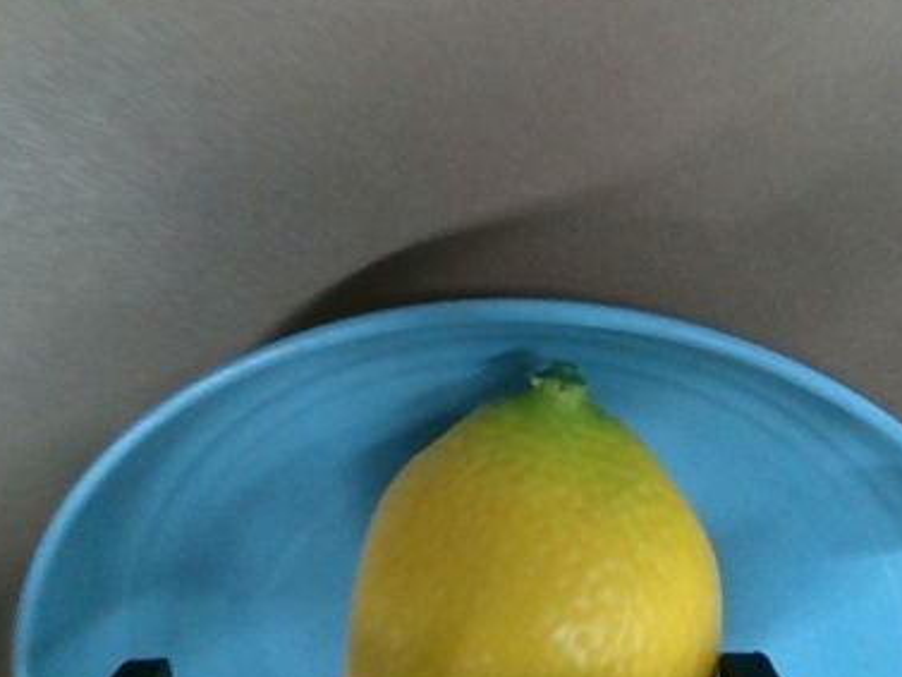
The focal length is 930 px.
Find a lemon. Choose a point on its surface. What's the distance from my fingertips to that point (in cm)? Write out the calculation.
Where the fingertips would meet: at (449, 668), depth ≈ 16.4 cm
Lemon: at (539, 613), depth ≈ 12.8 cm
Forward = object depth - fingertip depth = 12.8 - 16.4 = -3.6 cm
Right of the fingertips ≈ 1.5 cm
Down from the fingertips ≈ -2.1 cm
Distance = √(forward² + right² + down²) = √((-3.6)² + 1.5² + (-2.1)²) = 4.4 cm
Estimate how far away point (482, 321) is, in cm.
15.6
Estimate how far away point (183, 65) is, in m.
0.156
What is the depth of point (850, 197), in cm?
15.6
